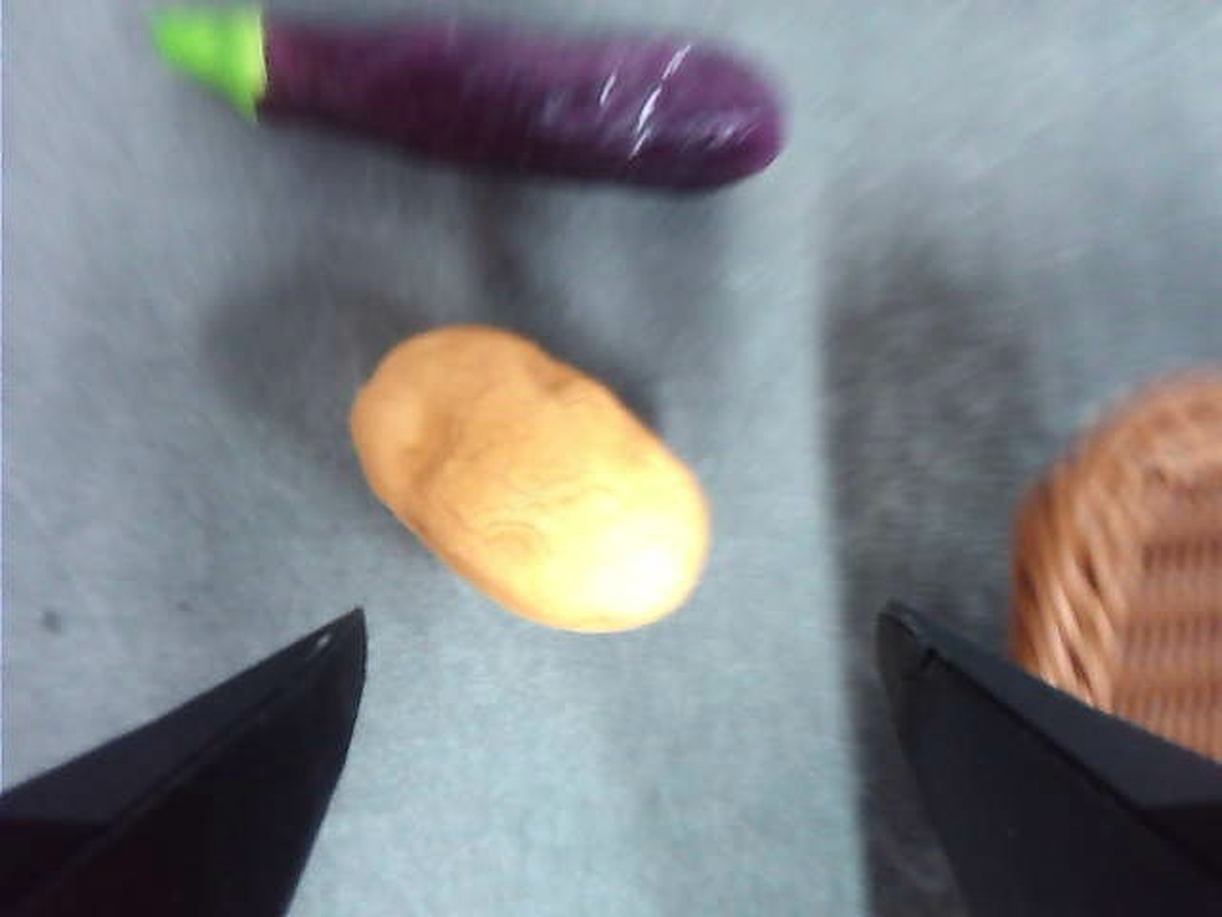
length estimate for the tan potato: 0.097 meters
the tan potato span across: 0.059 meters
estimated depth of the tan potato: 0.204 meters
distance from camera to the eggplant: 0.250 meters
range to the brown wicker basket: 0.222 meters
